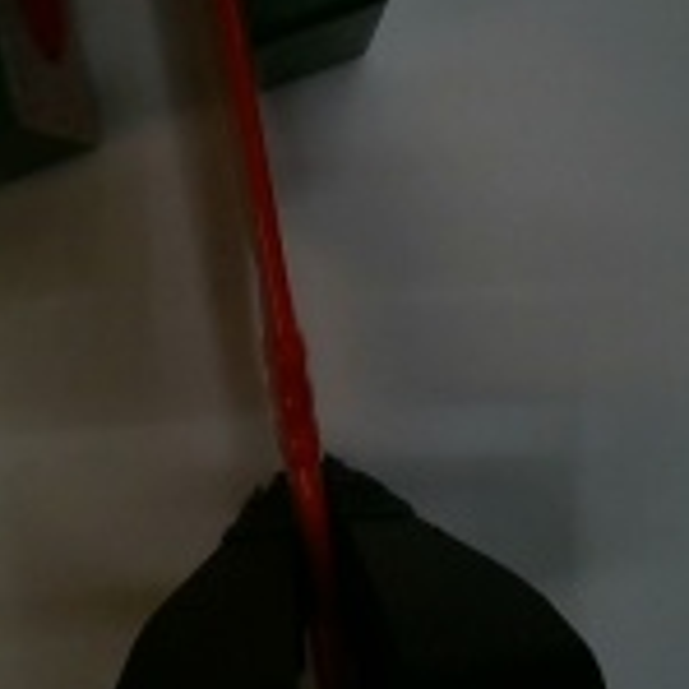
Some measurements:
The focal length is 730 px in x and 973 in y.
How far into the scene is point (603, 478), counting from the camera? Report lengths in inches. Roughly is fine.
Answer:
The camera is 6 inches from point (603, 478).
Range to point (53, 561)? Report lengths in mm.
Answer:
It's about 150 millimetres away.
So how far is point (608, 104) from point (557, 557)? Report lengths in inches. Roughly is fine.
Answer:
roughly 3 inches
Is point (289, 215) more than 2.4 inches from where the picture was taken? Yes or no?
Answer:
Yes.
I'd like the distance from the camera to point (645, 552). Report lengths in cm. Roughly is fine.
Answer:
Looks like 15 centimetres.
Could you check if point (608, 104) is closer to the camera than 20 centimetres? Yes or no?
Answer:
Yes.
